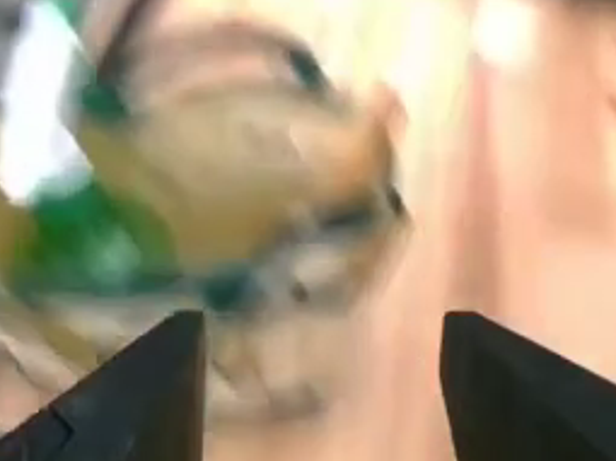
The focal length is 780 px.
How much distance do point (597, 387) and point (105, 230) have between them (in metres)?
0.308

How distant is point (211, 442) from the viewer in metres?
0.398

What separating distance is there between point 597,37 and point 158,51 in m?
0.334

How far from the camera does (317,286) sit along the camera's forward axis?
329 mm

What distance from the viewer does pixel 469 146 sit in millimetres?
533

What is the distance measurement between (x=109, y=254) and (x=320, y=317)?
10.4 cm

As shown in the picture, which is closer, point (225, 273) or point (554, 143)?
point (225, 273)

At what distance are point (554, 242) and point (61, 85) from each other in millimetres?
314

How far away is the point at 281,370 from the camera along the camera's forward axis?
36.4 centimetres

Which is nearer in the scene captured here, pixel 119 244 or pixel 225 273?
pixel 225 273

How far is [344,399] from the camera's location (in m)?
0.417

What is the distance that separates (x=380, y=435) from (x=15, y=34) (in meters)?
1.696

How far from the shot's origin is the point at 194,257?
0.386 metres

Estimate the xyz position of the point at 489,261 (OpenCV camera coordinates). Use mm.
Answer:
(107, 19, 477)

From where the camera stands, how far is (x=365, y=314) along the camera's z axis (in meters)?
0.450

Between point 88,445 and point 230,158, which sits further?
point 230,158

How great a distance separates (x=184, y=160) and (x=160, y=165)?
0.012 metres

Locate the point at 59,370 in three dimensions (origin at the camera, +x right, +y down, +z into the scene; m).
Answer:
(-0.112, 0.063, 0.346)

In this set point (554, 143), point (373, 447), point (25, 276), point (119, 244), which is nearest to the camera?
point (25, 276)

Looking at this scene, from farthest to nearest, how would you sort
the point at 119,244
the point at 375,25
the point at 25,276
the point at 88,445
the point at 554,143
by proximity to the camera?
the point at 375,25 > the point at 554,143 > the point at 119,244 > the point at 25,276 > the point at 88,445

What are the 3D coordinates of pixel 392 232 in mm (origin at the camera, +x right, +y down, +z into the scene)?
(36, 1, 347)

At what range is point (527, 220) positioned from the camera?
1.633ft

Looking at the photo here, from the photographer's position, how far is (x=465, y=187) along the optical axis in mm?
511
